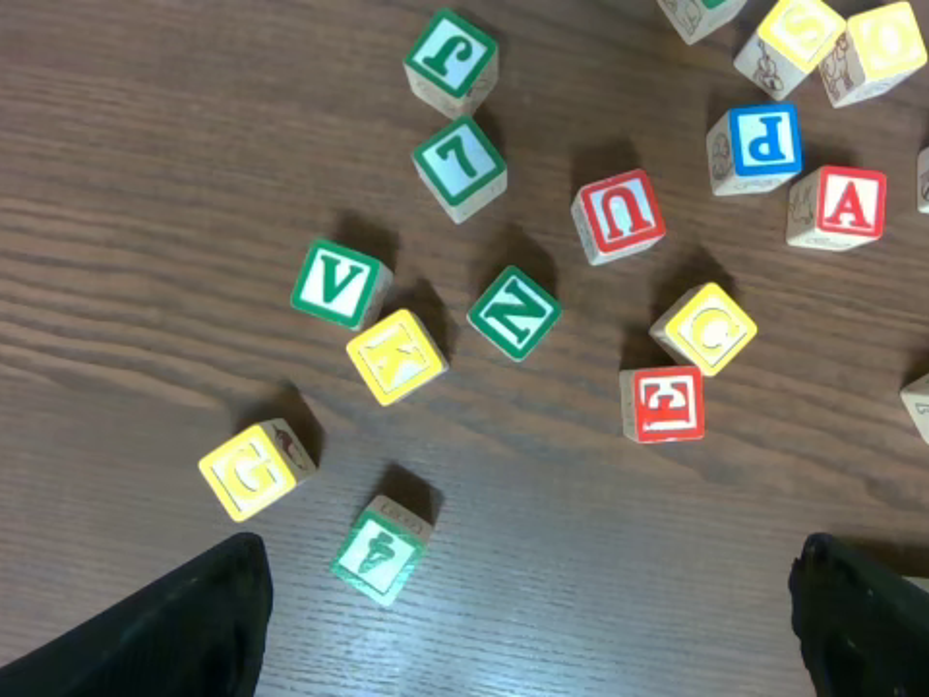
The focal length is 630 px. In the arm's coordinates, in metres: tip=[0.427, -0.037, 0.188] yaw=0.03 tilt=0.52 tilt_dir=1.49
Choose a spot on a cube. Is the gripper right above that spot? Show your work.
Cube: at (840, 204)
Where the gripper would land: (497, 448)
Offset right in the picture ~ 0.144 m
Offset up in the picture ~ 0.108 m
Picture right, in the arm's axes = (cos(yaw), sin(yaw)) = (cos(0.03), sin(0.03)) = (1.000, 0.030)
Picture up, in the arm's axes = (-sin(yaw), cos(yaw)) = (-0.030, 1.000)
Move = offset right * picture right + offset up * picture up = 0.144 * (1.000, 0.030) + 0.108 * (-0.030, 1.000) = (0.141, 0.112) m
New position = tip + move = (0.427, -0.037) + (0.141, 0.112) = (0.568, 0.075) m
Length of the move = sqrt(0.141**2 + 0.112**2) = 0.180 m
Lined up (within 0.02 m)? 0.180 >= 0.02, so no
